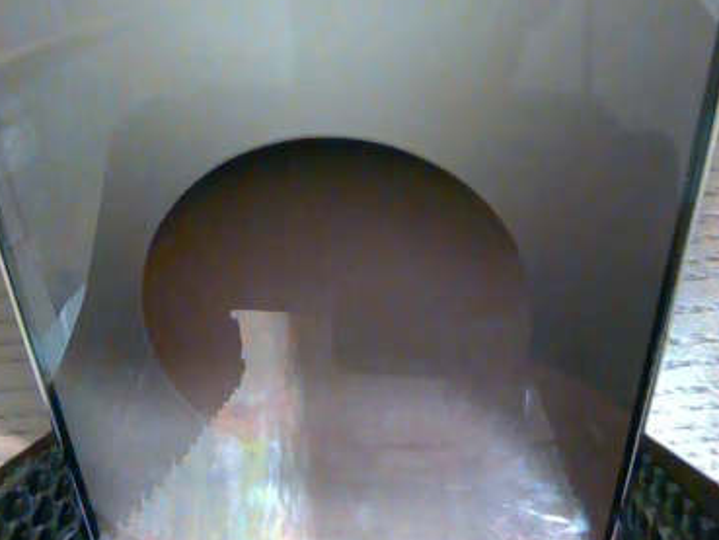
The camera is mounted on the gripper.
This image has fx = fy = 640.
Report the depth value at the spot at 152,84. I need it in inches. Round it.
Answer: 3 inches
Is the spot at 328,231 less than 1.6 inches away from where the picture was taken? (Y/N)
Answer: N
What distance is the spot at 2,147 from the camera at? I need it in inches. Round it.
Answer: 3 inches
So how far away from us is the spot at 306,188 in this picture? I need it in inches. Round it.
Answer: 3 inches
